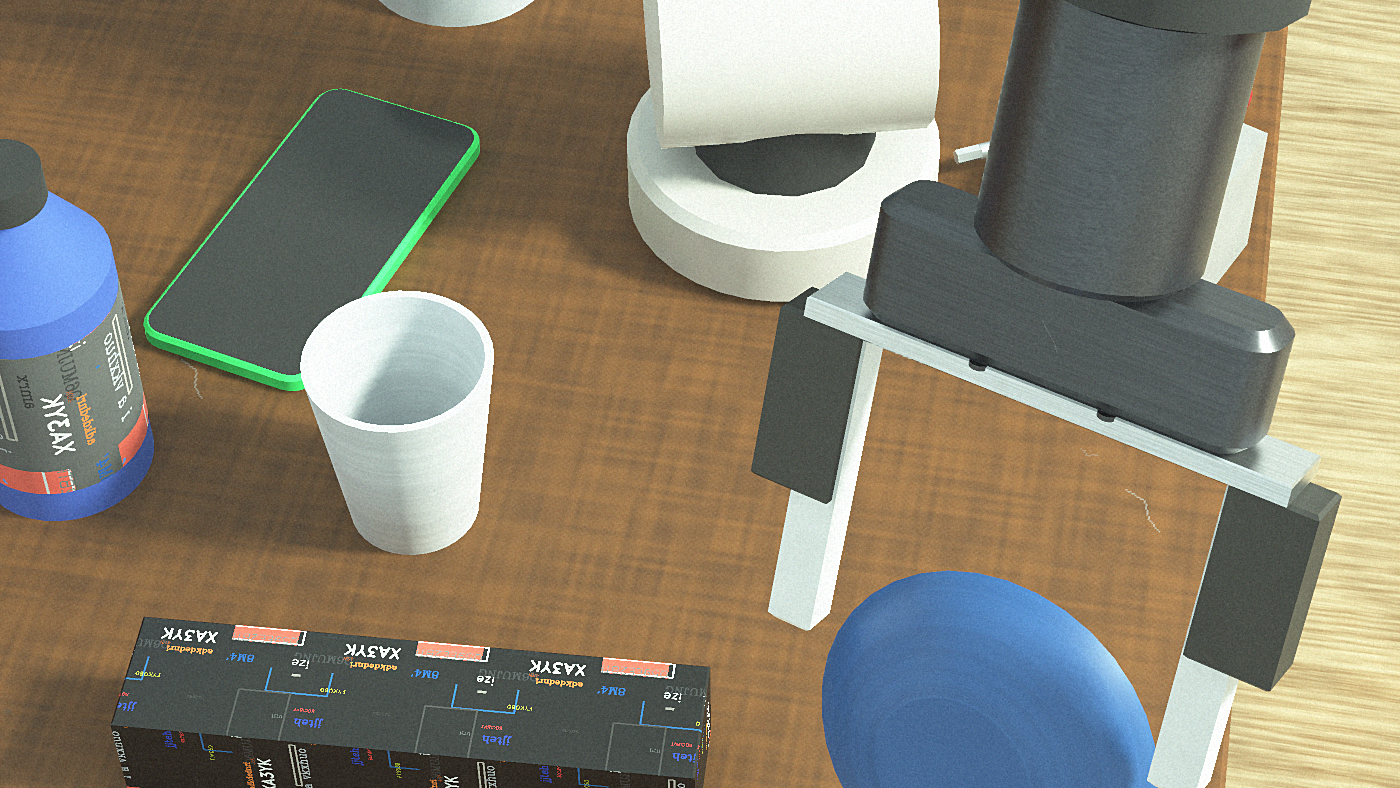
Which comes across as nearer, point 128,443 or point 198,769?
point 198,769

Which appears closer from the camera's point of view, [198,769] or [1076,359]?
[1076,359]

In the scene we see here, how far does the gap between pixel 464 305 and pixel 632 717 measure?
0.233 metres

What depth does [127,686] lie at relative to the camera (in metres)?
0.947

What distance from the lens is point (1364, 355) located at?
222.1 centimetres

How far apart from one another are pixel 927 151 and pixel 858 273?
5.6 cm

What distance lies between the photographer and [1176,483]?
1.051m

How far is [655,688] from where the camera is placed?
3.101 feet

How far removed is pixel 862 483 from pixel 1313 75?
1.485 meters

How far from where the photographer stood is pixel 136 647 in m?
0.958

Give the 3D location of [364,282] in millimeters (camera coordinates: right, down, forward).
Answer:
(-128, -42, 1110)

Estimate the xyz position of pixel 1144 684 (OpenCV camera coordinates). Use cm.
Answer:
(15.1, 9.9, 99.1)

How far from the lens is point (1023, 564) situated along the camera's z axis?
1.026 meters

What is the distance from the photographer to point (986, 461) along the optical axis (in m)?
1.058

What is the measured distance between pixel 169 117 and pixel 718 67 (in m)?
0.265

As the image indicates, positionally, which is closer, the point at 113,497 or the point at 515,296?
the point at 113,497

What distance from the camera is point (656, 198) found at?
3.625 feet
